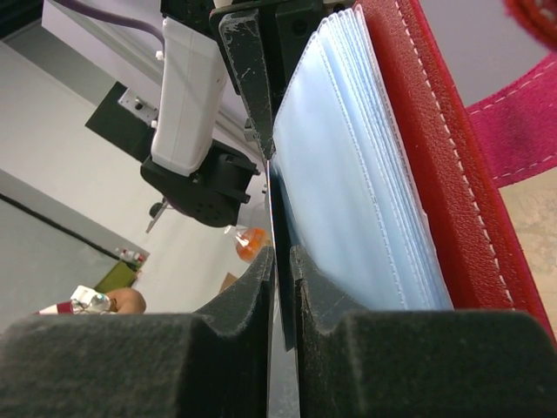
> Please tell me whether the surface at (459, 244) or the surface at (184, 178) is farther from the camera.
surface at (184, 178)
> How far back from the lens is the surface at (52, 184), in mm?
2461
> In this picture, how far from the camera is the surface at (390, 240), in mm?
105
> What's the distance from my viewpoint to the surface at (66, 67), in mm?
2790
